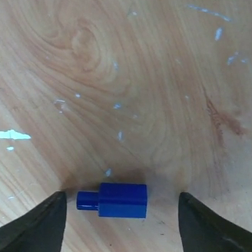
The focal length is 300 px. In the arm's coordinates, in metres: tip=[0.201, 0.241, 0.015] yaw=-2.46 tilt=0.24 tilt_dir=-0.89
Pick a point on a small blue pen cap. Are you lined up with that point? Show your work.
Small blue pen cap: pixel (114, 200)
Going straight down, the gripper lands at: (111, 198)
Offset right in the picture ~ 0.002 m
Offset up in the picture ~ 0.005 m
Picture right, in the arm's axes = (cos(yaw), sin(yaw)) = (cos(-2.46), sin(-2.46)) = (-0.777, -0.630)
Picture up, in the arm's axes = (-sin(yaw), cos(yaw)) = (0.630, -0.777)
Move = offset right * picture right + offset up * picture up = 0.002 * (-0.777, -0.630) + 0.005 * (0.630, -0.777) = (0.002, -0.005) m
New position = tip + move = (0.201, 0.241) + (0.002, -0.005) = (0.203, 0.236) m
Distance to move = sqrt(0.002**2 + (-0.005)**2) = 0.005 m
Lined up (within 0.02 m)? 0.005 < 0.02, so yes
